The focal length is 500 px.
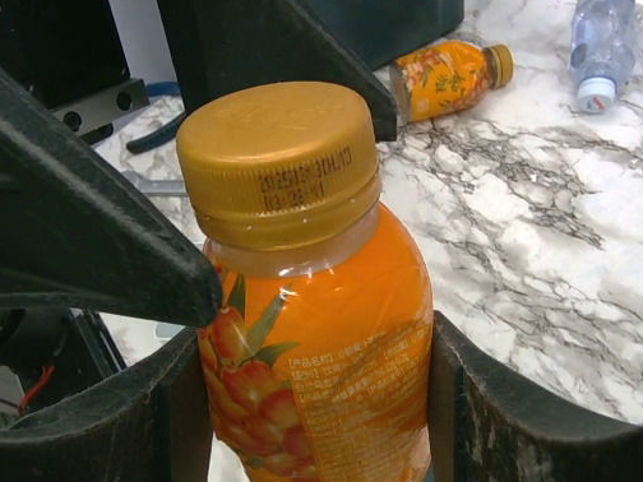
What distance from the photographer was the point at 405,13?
53.6 cm

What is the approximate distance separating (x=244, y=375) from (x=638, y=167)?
0.45 m

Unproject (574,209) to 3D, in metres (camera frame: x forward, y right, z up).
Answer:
(0.422, 0.220, 0.027)

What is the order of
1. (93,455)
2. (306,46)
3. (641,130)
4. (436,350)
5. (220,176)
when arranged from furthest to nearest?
(641,130) → (306,46) → (436,350) → (220,176) → (93,455)

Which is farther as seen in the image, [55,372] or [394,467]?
[55,372]

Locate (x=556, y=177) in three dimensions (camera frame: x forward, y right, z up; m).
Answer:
(0.444, 0.214, 0.057)

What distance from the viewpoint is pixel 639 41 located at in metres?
0.47

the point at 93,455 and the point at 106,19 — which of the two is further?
the point at 106,19

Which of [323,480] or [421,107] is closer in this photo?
[323,480]

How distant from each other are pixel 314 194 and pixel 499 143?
441 millimetres

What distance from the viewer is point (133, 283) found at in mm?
82

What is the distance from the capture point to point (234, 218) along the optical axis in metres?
0.09

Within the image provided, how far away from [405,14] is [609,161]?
0.856ft

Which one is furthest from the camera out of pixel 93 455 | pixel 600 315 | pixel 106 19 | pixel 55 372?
pixel 55 372

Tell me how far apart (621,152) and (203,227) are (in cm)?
45.4

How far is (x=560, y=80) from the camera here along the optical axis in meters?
0.50

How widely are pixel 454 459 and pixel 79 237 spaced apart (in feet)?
0.26

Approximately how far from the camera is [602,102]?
0.45m

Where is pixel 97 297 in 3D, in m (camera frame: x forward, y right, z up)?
(0.087, -0.038, -0.010)

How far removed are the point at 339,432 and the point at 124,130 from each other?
660mm

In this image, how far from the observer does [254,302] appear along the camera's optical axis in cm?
9.9

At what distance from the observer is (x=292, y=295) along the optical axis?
0.320 feet

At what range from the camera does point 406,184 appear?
1.618 feet
